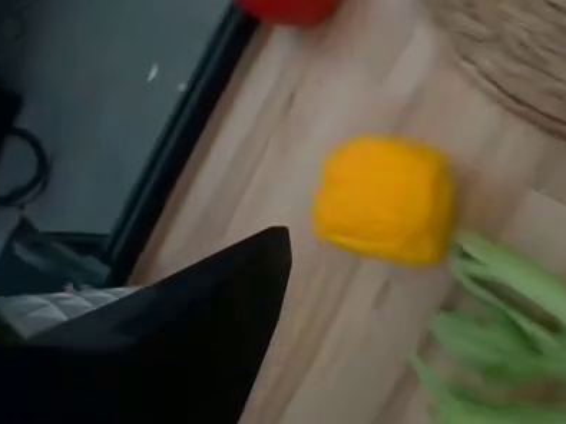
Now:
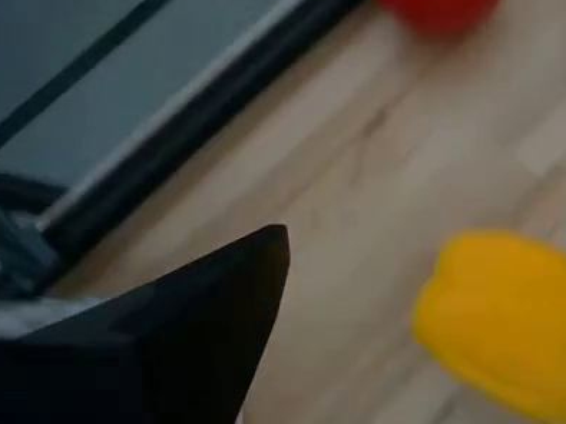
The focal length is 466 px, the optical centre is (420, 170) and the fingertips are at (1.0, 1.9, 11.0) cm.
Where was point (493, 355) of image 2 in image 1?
[357, 220]
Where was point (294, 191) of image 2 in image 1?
[249, 172]
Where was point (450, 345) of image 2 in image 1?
[332, 224]
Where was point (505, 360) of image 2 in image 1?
[364, 221]
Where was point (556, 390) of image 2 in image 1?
[403, 231]
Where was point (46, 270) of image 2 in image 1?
[104, 279]
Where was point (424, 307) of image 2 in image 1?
[320, 204]
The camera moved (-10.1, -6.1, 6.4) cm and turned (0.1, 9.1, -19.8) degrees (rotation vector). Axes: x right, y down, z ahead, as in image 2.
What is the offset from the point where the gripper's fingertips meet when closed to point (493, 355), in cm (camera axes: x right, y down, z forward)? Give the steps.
Same point in image 1: (357, 220)
Lens distortion: small
Corrected for the turn = (357, 220) rotated by (-0.1, -9.1, 19.8) degrees = (267, 184)
Parallax in x = 267 - 493 = -226 px
Pixels from centre = 267 - 420 = -153 px
Depth = (focal length · move right - pixels from centre · move ahead) / parallax = (466 · (-10.1) - (-153) · 6.4) / (-226) = (-4706.6 - (-979.2)) / (-226) = -3727.4 / (-226) = 16.5 cm
Right of the camera = (x - centre x) · depth / focal length = (493 - 420) · 16.5 / 466 = 2.6 cm
Down from the camera = (y - centre y) · depth / focal length = (355 - 170) · 16.5 / 466 = 6.6 cm
From the fingertips = (right, down, depth) - fingertips = (2.6, 6.6, 16.5) - (1.0, 1.9, 11.0) = (1.6, 4.7, 5.5) cm
Is that point where the fingertips would close? no
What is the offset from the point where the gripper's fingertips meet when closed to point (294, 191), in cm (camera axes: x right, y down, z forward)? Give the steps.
Same point in image 1: (249, 172)
Lens distortion: small
Corrected for the turn = (249, 172) rotated by (-0.1, -9.1, 19.8) degrees = (171, 97)
Parallax in x = 171 - 294 = -123 px
Pixels from centre = 171 - 420 = -249 px
Depth = (focal length · move right - pixels from centre · move ahead) / parallax = (466 · (-10.1) - (-249) · 6.4) / (-123) = (-4706.6 - (-1593.6)) / (-123) = -3113 / (-123) = 25.3 cm
Right of the camera = (x - centre x) · depth / focal length = (294 - 420) · 25.3 / 466 = -6.8 cm
Down from the camera = (y - centre y) · depth / focal length = (191 - 170) · 25.3 / 466 = 1.1 cm
From the fingertips = (right, down, depth) - fingertips = (-6.8, 1.1, 25.3) - (1.0, 1.9, 11.0) = (-7.8, -0.8, 14.3) cm
Is that point where the fingertips would close? no
